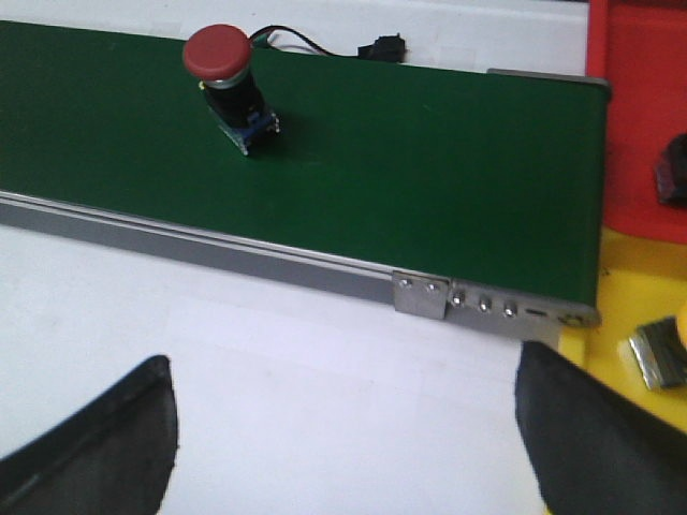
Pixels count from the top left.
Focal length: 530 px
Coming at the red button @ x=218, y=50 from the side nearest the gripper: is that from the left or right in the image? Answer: right
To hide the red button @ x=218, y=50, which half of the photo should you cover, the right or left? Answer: left
